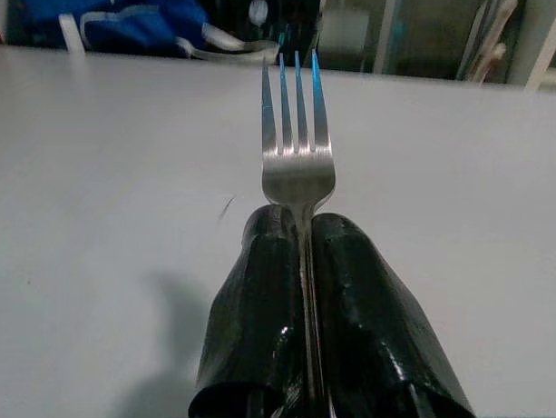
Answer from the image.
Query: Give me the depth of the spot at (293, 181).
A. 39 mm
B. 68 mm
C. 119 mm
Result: C
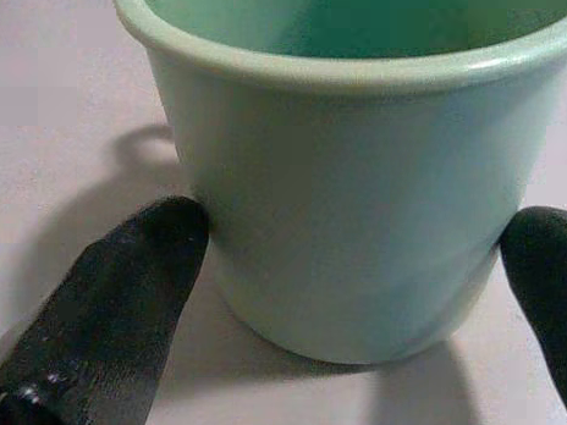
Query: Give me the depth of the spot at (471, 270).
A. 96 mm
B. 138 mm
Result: A
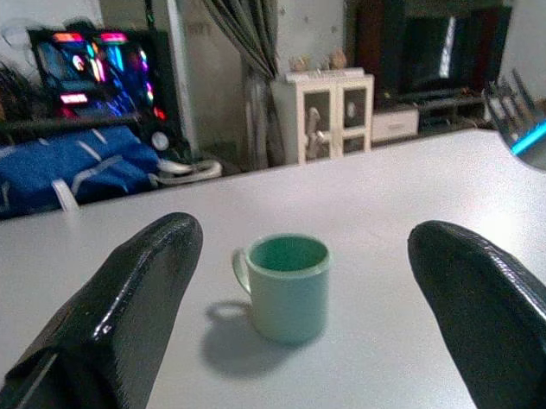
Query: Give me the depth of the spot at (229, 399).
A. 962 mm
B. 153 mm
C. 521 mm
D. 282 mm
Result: D
